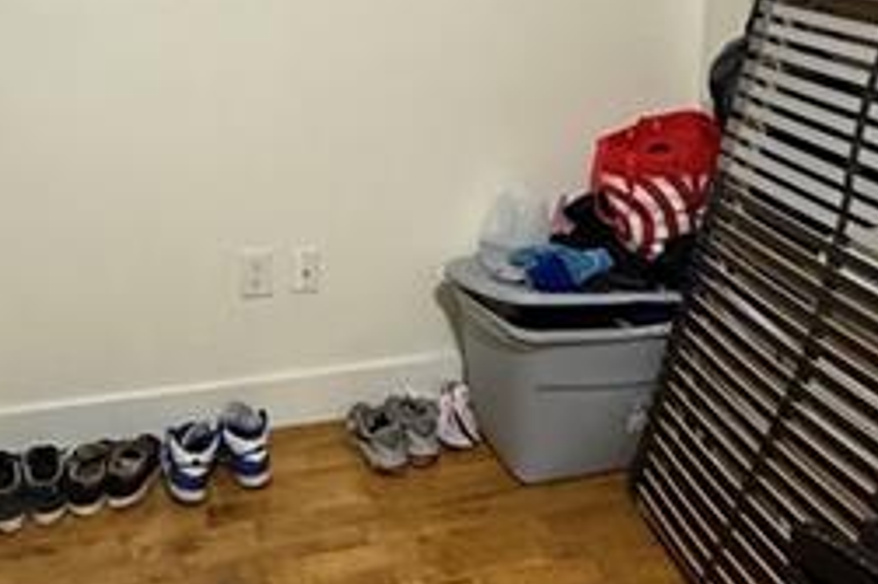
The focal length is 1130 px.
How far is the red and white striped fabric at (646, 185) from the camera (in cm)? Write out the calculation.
Edge pixels: (652, 112), (652, 262)
Real size parallel to the image plane: about 32.8 cm
Apparent size = 262 - 112 = 150 px
Distance from the camera = focal length * real size / apparent size = 1130 * 32.8 / 150 = 247.1 cm
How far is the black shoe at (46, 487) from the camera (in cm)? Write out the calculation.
Edge pixels: (41, 443), (46, 522)
Real size parallel to the image plane: about 16.5 cm
Apparent size = sqrt((46 - 41)^2 + (522 - 443)^2) = 79 px
Distance from the camera = focal length * real size / apparent size = 1130 * 16.5 / 79 = 236.0 cm
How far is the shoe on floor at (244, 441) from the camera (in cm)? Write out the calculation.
Edge pixels: (244, 404), (244, 488)
Real size parallel to the image plane: about 18.1 cm
Apparent size = 488 - 404 = 84 px
Distance from the camera = focal length * real size / apparent size = 1130 * 18.1 / 84 = 243.5 cm
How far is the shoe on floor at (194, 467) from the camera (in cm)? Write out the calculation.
Edge pixels: (191, 419), (191, 506)
Real size parallel to the image plane: about 18.6 cm
Apparent size = 506 - 419 = 87 px
Distance from the camera = focal length * real size / apparent size = 1130 * 18.6 / 87 = 241.6 cm
